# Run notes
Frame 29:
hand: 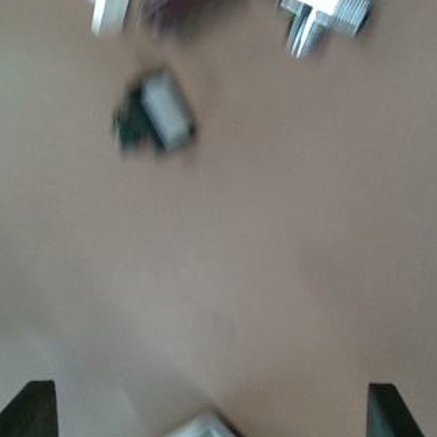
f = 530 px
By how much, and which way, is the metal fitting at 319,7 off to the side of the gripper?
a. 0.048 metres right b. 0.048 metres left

a

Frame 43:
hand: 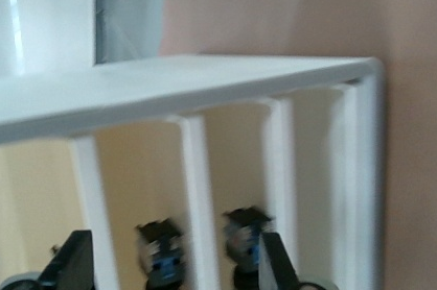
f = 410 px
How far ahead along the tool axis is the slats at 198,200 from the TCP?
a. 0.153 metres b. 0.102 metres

b

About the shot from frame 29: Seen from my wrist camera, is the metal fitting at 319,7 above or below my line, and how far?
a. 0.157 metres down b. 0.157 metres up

b

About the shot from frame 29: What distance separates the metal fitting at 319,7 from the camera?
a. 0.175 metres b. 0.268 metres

b

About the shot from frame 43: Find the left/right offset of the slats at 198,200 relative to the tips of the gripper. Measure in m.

0.009 metres right

